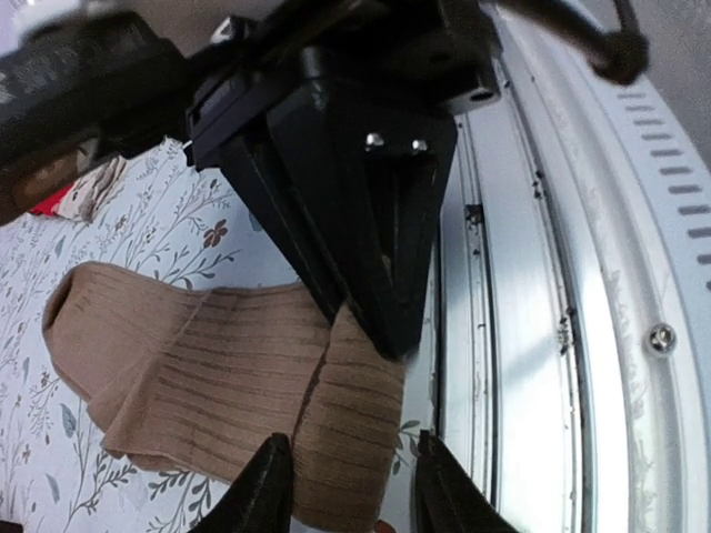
From where the picture was taken, pixel (530, 496) is about 3.5in away.
The scene depth at pixel (583, 209) is 5.1in.
Pixel (386, 60) has a depth from the camera of 3.4in.
Checking pixel (643, 320) against pixel (636, 202), the farther from the camera turns out to be pixel (636, 202).
The image puts pixel (344, 328) at a depth of 4.3in.
The estimated depth of pixel (439, 435) from the camera is 4.3in.
